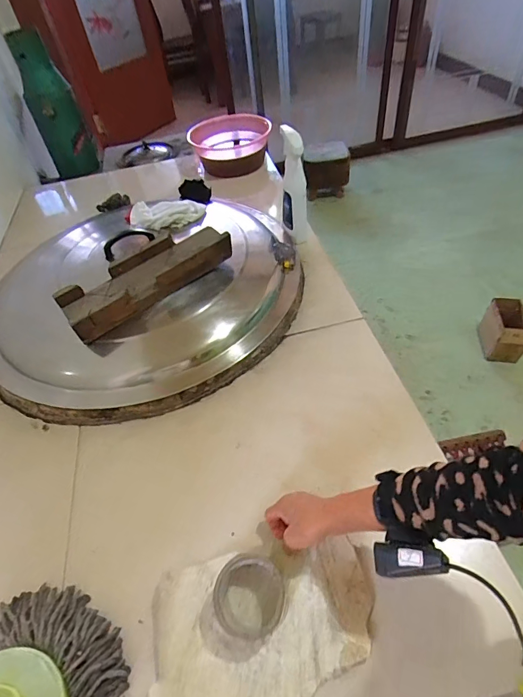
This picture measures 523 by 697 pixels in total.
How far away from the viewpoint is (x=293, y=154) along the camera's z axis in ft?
2.99

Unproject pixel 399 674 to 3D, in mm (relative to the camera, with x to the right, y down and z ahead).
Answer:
(160, 378, 448)

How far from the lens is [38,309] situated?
2.828ft

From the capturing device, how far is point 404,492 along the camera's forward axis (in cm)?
40.0

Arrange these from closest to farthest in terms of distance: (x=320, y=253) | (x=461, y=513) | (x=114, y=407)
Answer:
1. (x=461, y=513)
2. (x=114, y=407)
3. (x=320, y=253)

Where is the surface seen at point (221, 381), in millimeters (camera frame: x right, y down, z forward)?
(-78, 64, 749)

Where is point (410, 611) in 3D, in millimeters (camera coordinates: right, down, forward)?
(185, 328, 481)

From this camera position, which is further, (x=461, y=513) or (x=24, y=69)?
(x=24, y=69)

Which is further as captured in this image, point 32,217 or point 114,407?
point 32,217

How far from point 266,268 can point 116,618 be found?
31.66 inches

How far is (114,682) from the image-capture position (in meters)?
0.46

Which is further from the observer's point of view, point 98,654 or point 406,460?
point 406,460

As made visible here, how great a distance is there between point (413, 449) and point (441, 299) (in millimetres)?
1286

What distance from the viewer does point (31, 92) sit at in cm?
148.2

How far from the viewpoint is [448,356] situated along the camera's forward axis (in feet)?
4.95

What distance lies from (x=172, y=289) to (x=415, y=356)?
107.3 centimetres

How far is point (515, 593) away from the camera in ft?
1.62

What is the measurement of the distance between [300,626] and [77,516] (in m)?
0.38

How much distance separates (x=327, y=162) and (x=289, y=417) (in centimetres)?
194.1

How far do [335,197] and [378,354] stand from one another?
1.82 m

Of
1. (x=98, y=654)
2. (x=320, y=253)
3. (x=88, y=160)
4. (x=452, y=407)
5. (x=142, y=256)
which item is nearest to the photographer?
(x=98, y=654)

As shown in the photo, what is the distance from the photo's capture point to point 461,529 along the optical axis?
0.37m

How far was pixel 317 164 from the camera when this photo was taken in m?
2.22
